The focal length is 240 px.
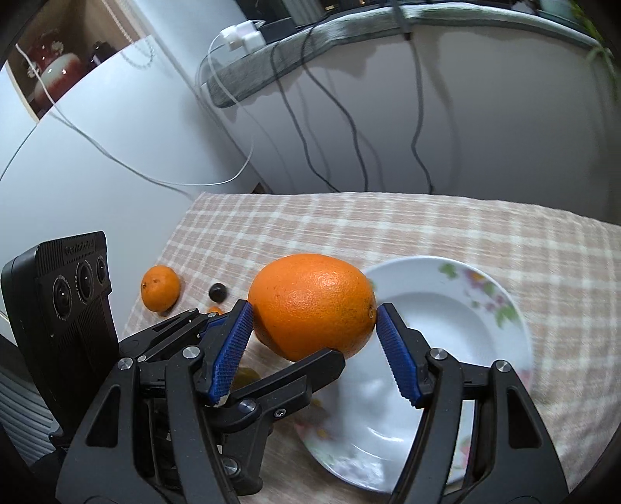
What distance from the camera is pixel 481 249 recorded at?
0.18 metres

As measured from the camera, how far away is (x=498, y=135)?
0.875 ft

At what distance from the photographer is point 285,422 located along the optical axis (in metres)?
0.17

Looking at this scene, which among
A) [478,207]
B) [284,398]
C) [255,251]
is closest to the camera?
[284,398]

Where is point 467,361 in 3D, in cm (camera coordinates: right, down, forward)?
(11.7, 8.8, 13.7)

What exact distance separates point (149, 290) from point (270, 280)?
0.902ft

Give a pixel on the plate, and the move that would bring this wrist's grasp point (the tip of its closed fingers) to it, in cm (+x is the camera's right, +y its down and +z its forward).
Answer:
(485,295), offset (12.6, 0.0, 1.0)

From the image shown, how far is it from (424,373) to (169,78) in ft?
1.99

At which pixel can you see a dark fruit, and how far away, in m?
[218, 292], 0.273 m

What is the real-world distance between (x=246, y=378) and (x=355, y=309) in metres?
0.15

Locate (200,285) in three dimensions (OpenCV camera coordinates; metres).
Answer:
(-0.160, 0.059, 0.315)

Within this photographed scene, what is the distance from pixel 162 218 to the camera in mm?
424

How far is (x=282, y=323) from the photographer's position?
108mm

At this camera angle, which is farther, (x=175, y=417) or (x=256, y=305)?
(x=256, y=305)

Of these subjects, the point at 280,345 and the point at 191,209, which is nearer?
the point at 280,345

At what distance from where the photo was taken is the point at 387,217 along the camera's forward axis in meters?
0.25

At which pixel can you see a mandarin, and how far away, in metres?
[160,288], 0.289 metres

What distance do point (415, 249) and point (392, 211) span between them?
5.7 cm

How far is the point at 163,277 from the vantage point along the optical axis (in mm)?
299

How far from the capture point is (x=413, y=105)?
0.31 m
